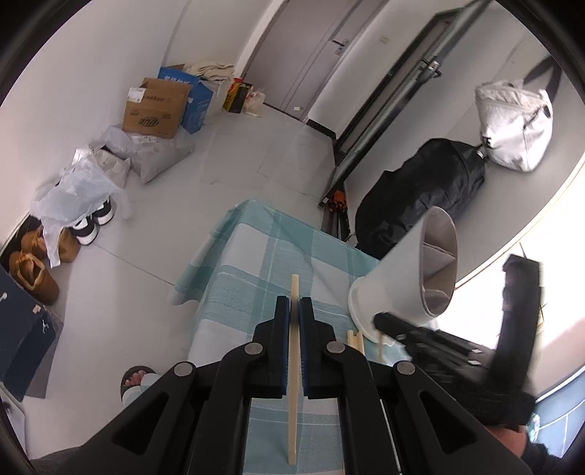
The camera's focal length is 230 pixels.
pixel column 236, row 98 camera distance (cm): 143.5
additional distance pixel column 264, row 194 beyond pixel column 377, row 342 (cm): 78.8
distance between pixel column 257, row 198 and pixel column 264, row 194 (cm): 5.6
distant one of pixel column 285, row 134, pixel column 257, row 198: pixel column 285, row 134
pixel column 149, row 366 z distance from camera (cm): 43.6
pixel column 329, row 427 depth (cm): 18.1
